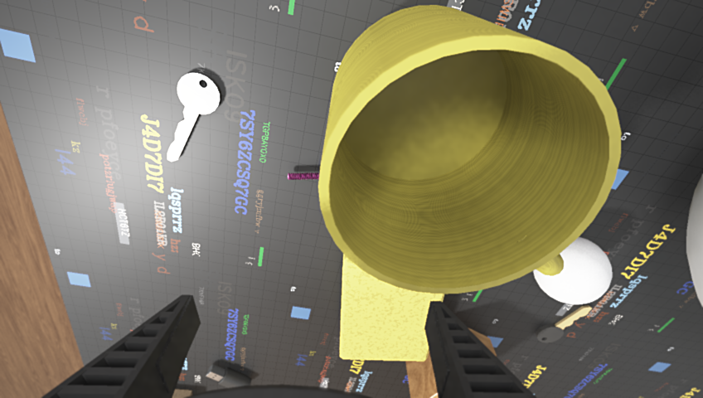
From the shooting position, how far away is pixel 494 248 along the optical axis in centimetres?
13.7

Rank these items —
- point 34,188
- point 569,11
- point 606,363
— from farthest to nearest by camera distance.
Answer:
point 606,363 → point 34,188 → point 569,11

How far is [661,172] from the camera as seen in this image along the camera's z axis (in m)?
0.197

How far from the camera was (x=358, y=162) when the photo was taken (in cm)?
18.2

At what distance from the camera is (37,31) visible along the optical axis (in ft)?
0.516

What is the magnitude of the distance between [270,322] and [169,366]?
17.0 centimetres

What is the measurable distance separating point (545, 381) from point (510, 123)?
0.264 metres

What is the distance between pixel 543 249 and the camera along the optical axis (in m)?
0.122

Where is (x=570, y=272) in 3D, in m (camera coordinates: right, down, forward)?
(0.120, 0.040, 0.193)

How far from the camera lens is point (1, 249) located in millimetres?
1334

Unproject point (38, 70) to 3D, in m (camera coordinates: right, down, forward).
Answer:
(-0.148, -0.061, 0.166)

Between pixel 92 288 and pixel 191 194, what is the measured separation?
0.390ft

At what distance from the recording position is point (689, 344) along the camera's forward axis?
282 mm

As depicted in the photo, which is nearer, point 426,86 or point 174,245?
point 426,86

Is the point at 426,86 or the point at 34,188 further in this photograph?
the point at 34,188

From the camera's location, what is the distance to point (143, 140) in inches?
7.32

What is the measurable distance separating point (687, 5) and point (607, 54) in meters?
0.033

